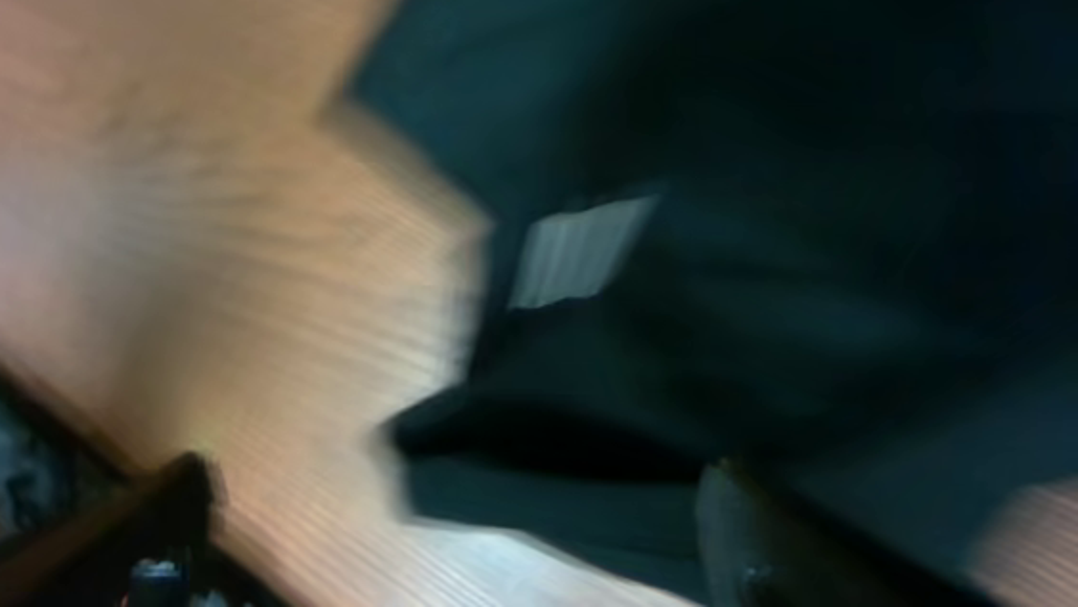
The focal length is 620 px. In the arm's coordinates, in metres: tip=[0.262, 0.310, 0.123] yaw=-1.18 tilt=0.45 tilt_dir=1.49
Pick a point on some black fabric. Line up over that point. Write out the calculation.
Black fabric: pixel (803, 73)
Going straight down, the gripper lands at: (607, 289)
Gap right in the picture ≈ 0.049 m
Gap up in the picture ≈ 0.067 m
Picture right, in the arm's axes = (cos(yaw), sin(yaw)) = (cos(-1.18), sin(-1.18)) = (0.381, -0.925)
Picture up, in the arm's axes = (-sin(yaw), cos(yaw)) = (0.925, 0.381)
Move = gap right × picture right + gap up × picture up = 0.049 × (0.381, -0.925) + 0.067 × (0.925, 0.381) = (0.081, -0.020) m
New position = tip + move = (0.262, 0.310) + (0.081, -0.020) = (0.343, 0.290) m
Length of the move = √(0.081² + (-0.020)²) = 0.083 m
Lined up to begin with (within 0.02 m)? 0.083 ≥ 0.02, so no
